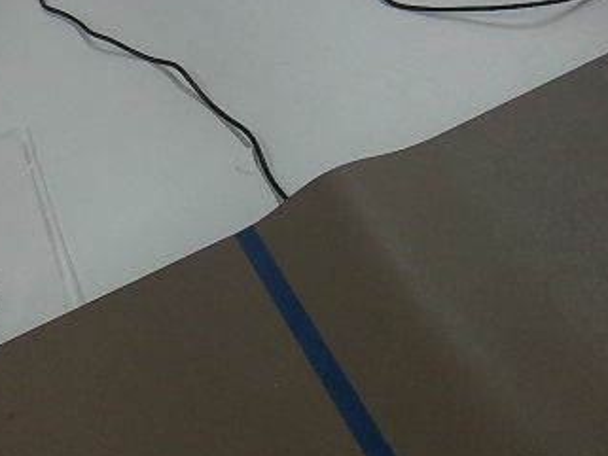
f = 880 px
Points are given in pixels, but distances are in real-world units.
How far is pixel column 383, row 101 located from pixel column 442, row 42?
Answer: 6.7 cm
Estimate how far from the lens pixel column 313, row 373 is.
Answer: 37.5 cm
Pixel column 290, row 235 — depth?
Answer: 41.8 cm
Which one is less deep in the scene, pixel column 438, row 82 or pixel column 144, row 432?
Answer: pixel column 144, row 432
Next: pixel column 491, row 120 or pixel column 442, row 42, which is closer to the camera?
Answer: pixel column 491, row 120
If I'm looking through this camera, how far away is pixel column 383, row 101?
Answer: 61.2 cm
